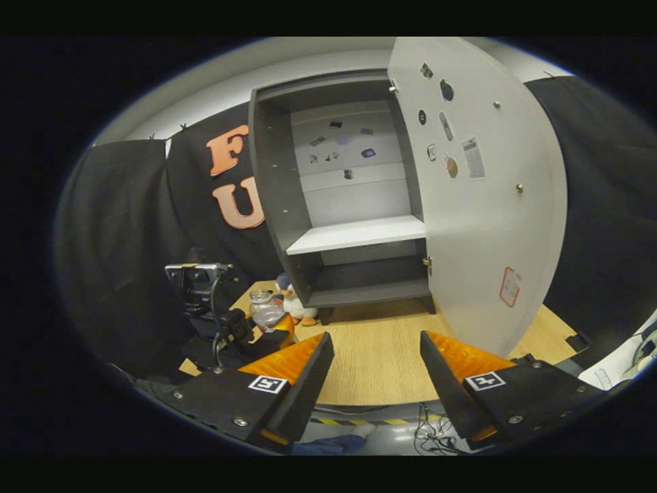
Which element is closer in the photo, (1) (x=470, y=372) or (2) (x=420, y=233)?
(1) (x=470, y=372)

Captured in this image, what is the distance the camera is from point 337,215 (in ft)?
3.01

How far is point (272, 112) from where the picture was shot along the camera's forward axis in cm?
54.7

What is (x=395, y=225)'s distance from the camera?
2.194 ft

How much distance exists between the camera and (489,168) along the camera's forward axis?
160 millimetres

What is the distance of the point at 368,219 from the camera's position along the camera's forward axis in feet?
2.95

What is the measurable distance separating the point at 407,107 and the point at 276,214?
1.486 feet

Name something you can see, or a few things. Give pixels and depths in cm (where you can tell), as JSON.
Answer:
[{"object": "cabinet", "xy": [351, 198], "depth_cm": 88.4}, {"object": "bottle", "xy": [266, 312]}]

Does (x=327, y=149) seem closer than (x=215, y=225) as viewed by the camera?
Yes

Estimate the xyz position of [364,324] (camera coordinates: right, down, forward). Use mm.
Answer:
(123, 328, 748)

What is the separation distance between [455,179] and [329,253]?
0.82 metres

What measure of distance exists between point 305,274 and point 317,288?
0.354 ft

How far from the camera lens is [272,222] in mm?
556

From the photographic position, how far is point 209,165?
1021mm

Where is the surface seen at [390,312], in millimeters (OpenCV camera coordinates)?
(232, 292, 783)

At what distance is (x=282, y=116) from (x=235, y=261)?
0.93 meters

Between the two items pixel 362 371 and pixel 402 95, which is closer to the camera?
pixel 402 95

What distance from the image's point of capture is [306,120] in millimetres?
769
